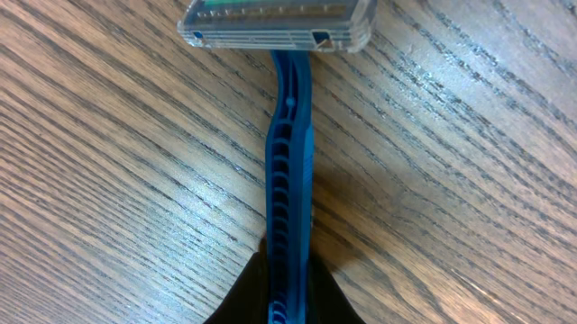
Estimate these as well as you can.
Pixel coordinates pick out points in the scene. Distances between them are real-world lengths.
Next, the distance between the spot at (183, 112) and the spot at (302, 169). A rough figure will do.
Approx. 0.04 metres
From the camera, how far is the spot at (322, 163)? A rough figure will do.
Approx. 0.08 metres
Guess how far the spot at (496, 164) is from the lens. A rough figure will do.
Approx. 0.08 metres
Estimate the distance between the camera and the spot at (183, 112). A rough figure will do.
Approx. 0.08 metres
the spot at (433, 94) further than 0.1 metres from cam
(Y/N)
N
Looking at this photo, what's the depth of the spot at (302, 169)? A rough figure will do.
Approx. 0.08 metres
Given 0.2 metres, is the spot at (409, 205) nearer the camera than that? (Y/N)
Y
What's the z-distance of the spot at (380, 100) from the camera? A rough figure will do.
Approx. 0.07 metres
